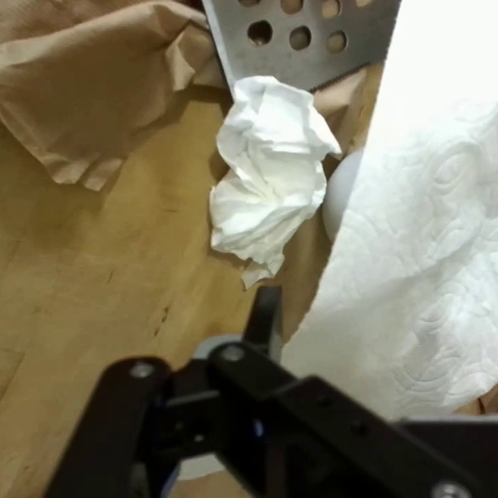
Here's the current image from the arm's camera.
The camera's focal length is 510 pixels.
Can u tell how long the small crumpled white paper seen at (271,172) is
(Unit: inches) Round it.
I'd say 3 inches.
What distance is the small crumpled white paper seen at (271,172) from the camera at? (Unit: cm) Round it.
It's roughly 24 centimetres from the lens.
